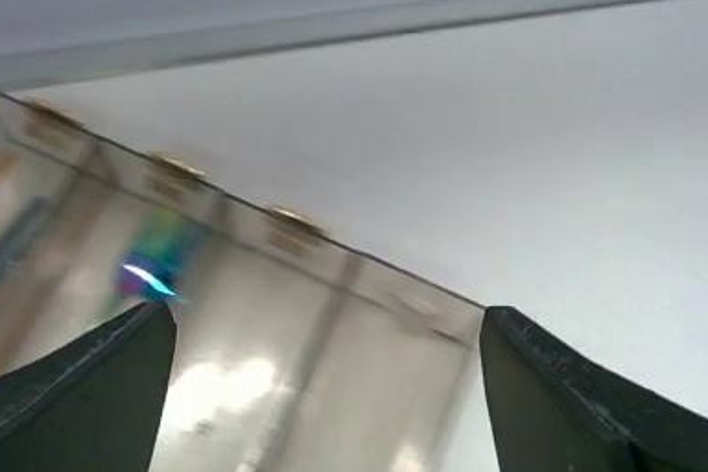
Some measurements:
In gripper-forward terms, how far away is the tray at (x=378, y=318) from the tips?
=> 16.0 centimeters or so.
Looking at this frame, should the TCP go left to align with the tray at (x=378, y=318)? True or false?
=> False.
